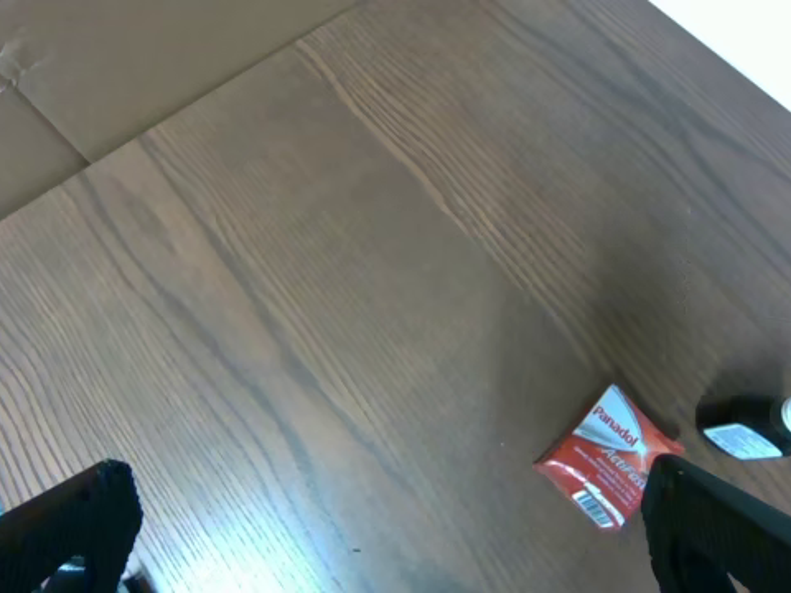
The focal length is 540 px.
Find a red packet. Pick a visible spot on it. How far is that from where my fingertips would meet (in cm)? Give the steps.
Where the fingertips would meet: pixel (372, 486), depth ≈ 9.5 cm
Red packet: pixel (599, 462), depth ≈ 39.5 cm
Forward = object depth - fingertip depth = 39.5 - 9.5 = 30.0 cm
Right of the fingertips ≈ 16.5 cm
Down from the fingertips ≈ 8.9 cm
Total distance = √(forward² + right² + down²) = √(30.0² + 16.5² + 8.9²) = 35.4 cm
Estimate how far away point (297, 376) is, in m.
0.457
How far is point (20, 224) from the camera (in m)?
0.511
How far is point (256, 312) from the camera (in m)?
0.477
